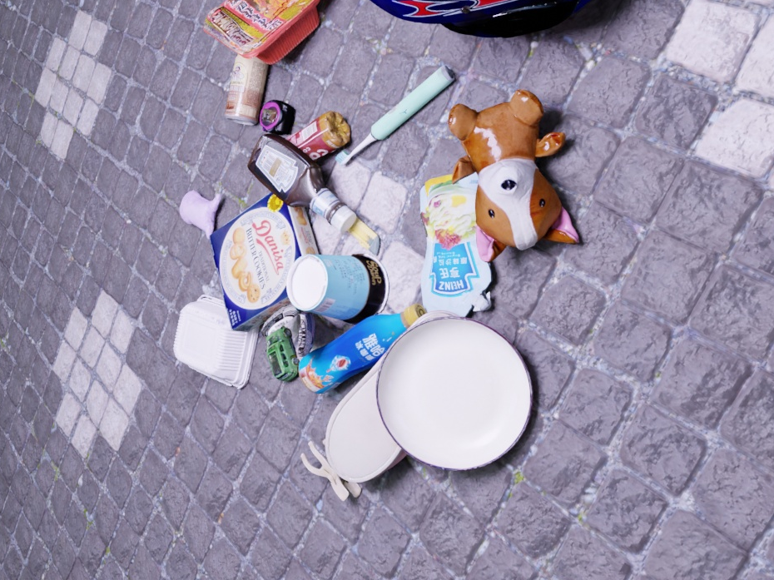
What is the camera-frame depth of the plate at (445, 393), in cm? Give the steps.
Edges: (376, 393), (533, 393)
Physical span parallel to the image plane ≈ 19.7 cm
Apparent span = 533 - 376 = 157 px
Focal length ≈ 760 px
Distance from the camera = focal length × physical span / apparent span = 760 × 19.7 / 157 = 95.4 cm
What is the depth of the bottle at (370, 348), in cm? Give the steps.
Edges: (302, 382), (425, 309)
Physical span parallel to the image plane ≈ 20.2 cm
Apparent span = √((425 - 302)² + (382 - 309)²) = 143 px
Distance from the camera = focal length × physical span / apparent span = 760 × 20.2 / 143 = 107.4 cm
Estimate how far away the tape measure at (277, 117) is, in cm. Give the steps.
Edges: (258, 117), (294, 117)
Physical span parallel to the image plane ≈ 6.0 cm
Apparent span = 294 - 258 = 36 px
Distance from the camera = focal length × physical span / apparent span = 760 × 6.0 / 36 = 126.7 cm
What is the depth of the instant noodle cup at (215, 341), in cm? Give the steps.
Edges: (176, 328), (255, 349)
Physical span parallel to the image plane ≈ 14.2 cm
Apparent span = √((255 - 176)² + (349 - 328)²) = 82 px
Distance from the camera = focal length × physical span / apparent span = 760 × 14.2 / 82 = 131.6 cm
